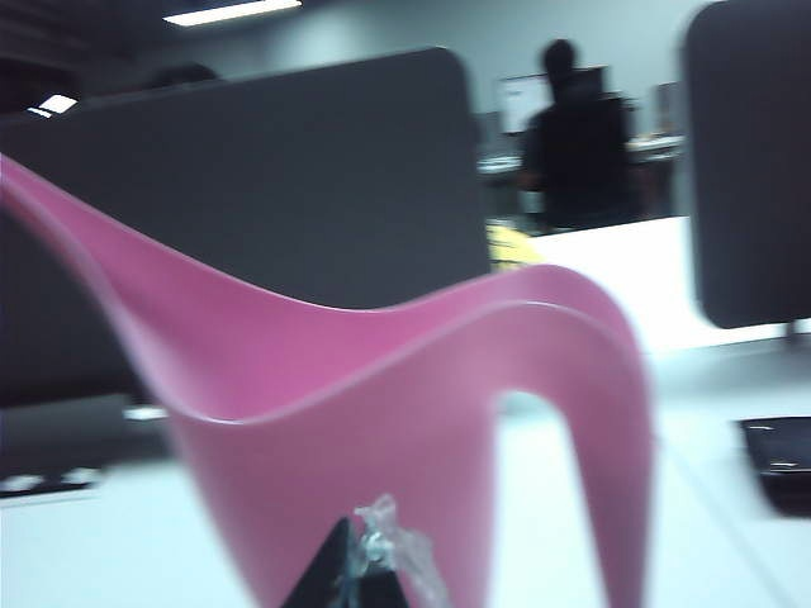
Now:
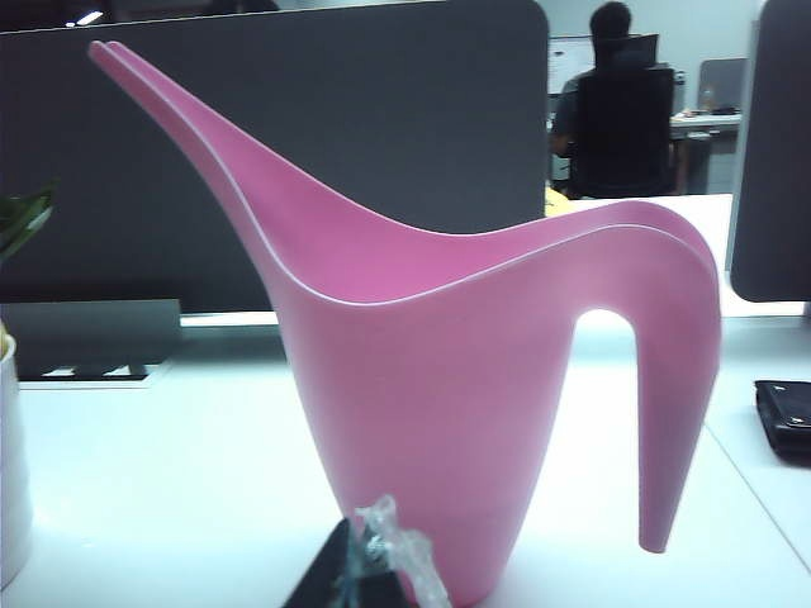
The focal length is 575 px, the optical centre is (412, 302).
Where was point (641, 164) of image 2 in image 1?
[611, 190]
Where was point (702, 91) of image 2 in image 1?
[662, 114]
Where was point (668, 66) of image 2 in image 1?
[617, 95]
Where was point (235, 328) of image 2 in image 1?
hidden
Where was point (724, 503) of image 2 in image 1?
[716, 573]
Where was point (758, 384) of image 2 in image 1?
[741, 424]
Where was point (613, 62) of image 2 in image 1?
[566, 97]
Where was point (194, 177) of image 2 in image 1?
hidden
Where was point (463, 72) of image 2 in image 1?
[391, 130]
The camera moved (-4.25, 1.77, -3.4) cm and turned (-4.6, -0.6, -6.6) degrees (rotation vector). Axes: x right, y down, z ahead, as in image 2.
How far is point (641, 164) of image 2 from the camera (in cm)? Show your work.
Match in image 1: (611, 190)
Lens distortion: small
Without the rotation = (611, 190) rotated by (4.6, 0.6, 6.6) degrees = (636, 166)
Parallax in x = 636 - 641 = -5 px, too small to triangulate
Depth ≈ 287.9 cm
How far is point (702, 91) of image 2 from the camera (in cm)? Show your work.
Match in image 1: (662, 114)
Lens distortion: small
Without the rotation = (662, 114) rotated by (4.6, 0.6, 6.6) degrees = (700, 92)
Parallax in x = 700 - 702 = -2 px, too small to triangulate
Depth ≈ 359.9 cm
